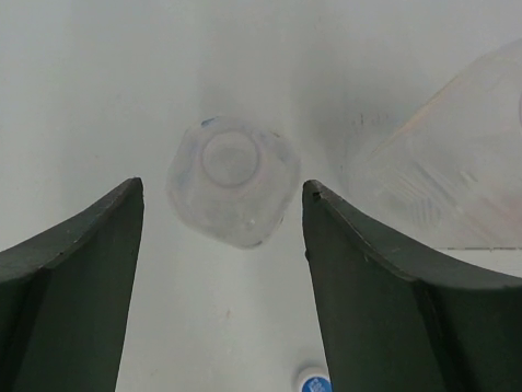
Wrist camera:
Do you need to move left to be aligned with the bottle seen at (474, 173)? No.
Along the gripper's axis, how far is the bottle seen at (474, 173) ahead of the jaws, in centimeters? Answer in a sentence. Looking down the gripper's axis, the fingertips are behind the bottle seen at (474, 173) by 3 cm.
